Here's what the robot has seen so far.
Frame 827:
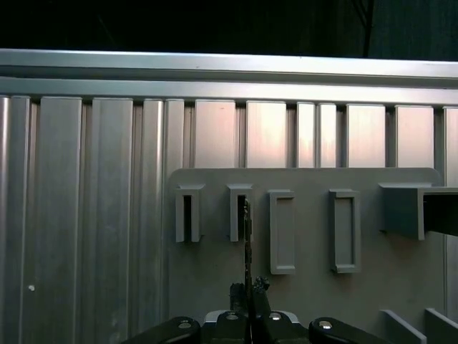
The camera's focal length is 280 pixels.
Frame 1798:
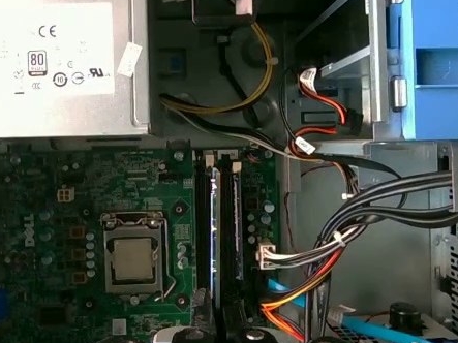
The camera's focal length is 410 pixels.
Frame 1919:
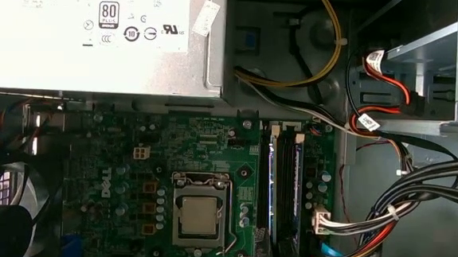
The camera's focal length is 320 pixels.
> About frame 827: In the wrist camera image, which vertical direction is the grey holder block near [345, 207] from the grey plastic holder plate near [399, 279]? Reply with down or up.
Up.
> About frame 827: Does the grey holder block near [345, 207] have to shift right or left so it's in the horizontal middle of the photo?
Left.
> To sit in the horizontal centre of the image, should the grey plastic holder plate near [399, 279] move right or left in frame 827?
Left.
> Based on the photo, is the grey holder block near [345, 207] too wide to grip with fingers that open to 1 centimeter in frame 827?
Yes.
